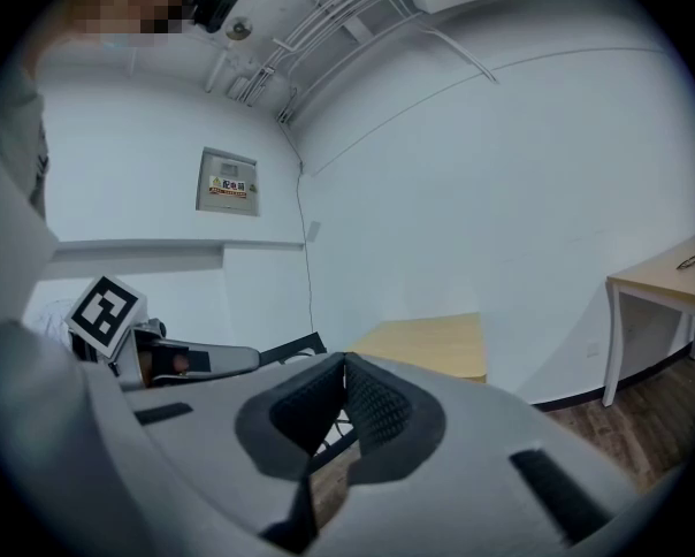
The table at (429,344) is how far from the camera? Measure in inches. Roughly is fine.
approx. 25 in

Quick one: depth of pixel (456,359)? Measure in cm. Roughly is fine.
approx. 46 cm

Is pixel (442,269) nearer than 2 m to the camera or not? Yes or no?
yes

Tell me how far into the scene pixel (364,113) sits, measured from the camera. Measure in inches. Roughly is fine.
approx. 42 in

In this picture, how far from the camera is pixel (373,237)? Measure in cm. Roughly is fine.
approx. 116 cm

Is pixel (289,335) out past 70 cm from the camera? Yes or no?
yes

